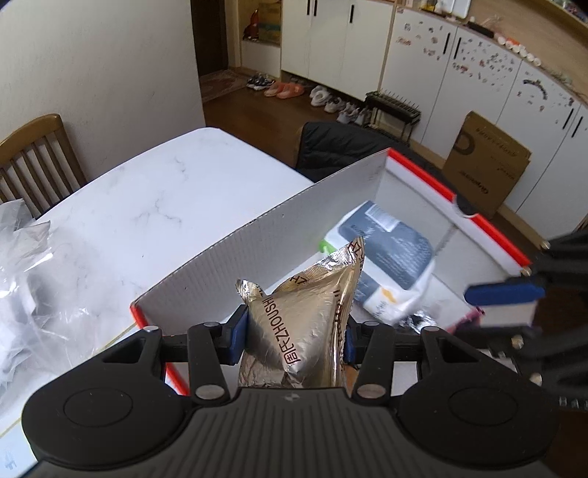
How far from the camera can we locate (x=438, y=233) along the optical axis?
0.881 feet

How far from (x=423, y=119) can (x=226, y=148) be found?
5.239 feet

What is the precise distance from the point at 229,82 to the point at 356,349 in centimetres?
285.2

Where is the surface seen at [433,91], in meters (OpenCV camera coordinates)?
(0.872, -0.946, 1.338)

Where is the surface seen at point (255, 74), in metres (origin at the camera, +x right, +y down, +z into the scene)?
(-0.353, -1.647, 2.284)

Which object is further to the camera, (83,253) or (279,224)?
(83,253)

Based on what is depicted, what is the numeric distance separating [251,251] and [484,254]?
226mm

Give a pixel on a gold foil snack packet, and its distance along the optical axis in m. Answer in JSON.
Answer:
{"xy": [305, 324], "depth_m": 0.118}

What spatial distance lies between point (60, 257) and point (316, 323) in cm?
38.6

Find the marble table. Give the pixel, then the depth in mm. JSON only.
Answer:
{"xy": [147, 206], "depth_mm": 350}

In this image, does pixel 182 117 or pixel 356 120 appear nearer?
pixel 182 117

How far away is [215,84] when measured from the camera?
2.302 m

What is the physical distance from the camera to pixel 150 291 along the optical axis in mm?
163

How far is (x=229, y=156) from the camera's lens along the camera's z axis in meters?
0.418

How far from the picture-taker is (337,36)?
154.2 cm

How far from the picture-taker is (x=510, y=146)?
1060 millimetres

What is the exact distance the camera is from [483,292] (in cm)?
14.8

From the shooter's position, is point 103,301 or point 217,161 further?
point 217,161

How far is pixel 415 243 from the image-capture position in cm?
24.0
